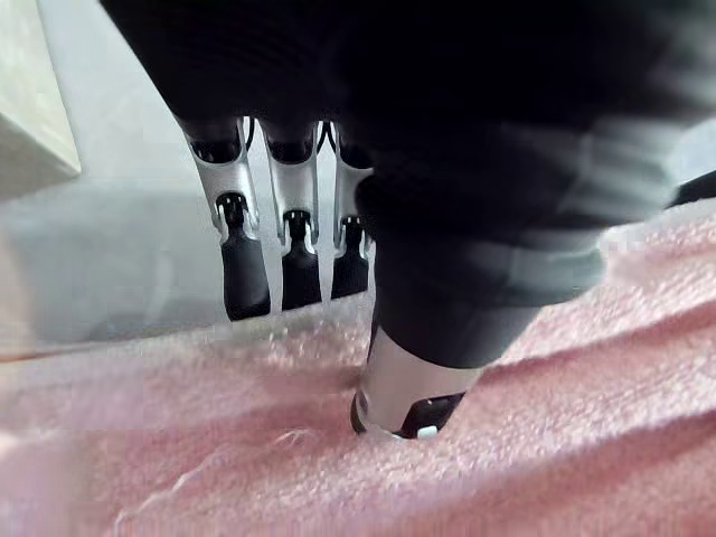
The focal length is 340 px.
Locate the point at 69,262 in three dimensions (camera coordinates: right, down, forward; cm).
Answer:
(-10.5, -0.6, 12.0)

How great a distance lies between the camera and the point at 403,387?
0.079 metres

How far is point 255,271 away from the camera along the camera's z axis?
0.412ft

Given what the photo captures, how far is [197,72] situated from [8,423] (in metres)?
0.143

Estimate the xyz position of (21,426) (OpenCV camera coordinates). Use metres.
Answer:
(-0.123, 0.053, 0.119)

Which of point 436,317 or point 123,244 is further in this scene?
point 123,244

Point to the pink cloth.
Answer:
(559,449)

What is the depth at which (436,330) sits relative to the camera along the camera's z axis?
0.229 feet

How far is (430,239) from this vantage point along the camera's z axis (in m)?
0.060

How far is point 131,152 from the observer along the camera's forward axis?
0.129 meters

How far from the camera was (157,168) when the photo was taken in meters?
0.129

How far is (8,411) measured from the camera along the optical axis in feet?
0.390

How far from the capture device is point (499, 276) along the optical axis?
0.198 feet

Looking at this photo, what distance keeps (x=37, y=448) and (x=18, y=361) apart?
0.032 metres

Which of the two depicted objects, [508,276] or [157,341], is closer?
[508,276]

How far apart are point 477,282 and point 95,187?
0.140m

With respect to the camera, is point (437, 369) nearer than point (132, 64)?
Yes
